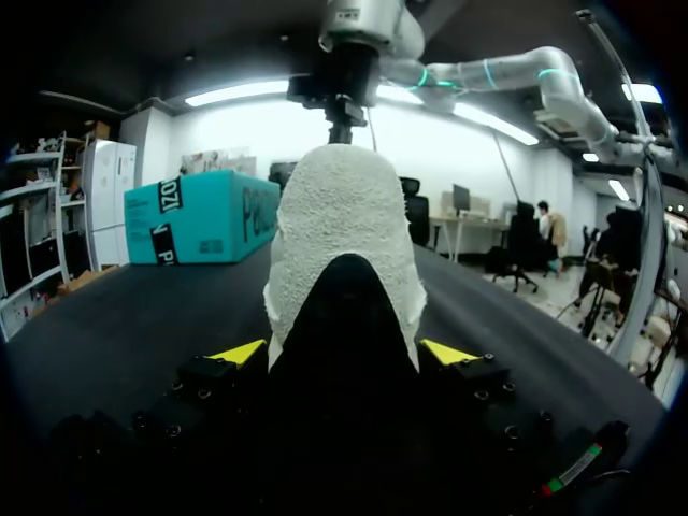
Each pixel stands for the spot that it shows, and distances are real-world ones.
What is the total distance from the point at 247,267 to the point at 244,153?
311.6 cm

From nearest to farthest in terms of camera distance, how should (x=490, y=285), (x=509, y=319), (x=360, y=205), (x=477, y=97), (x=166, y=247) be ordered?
(x=360, y=205), (x=509, y=319), (x=490, y=285), (x=166, y=247), (x=477, y=97)

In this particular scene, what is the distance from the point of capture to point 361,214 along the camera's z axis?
102 mm

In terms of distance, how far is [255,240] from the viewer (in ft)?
1.489

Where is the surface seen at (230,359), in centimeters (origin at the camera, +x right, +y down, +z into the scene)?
(-4.9, 4.0, 8.2)

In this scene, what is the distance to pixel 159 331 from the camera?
0.140 m

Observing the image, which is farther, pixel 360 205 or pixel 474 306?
pixel 474 306

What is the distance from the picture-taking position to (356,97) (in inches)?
8.07

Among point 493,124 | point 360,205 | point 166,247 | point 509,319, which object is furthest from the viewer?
point 493,124

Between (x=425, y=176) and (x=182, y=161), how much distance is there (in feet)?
12.365

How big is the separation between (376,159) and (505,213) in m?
4.330

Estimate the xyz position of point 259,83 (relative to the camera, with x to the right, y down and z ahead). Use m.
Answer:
(-1.082, -2.275, 2.014)

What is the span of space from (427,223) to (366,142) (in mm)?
1646

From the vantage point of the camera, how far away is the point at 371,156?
0.340 ft

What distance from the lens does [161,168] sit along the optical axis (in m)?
2.466

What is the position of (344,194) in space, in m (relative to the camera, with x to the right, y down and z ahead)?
(-0.001, -0.033, 0.101)

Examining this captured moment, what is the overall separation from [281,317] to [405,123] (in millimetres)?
3568

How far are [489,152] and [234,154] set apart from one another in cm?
410.7

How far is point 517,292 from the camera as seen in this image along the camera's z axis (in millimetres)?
2102

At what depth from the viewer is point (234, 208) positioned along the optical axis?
34.1cm

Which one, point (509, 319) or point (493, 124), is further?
point (493, 124)

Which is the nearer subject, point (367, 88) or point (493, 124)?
point (367, 88)

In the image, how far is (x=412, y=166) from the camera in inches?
117.61
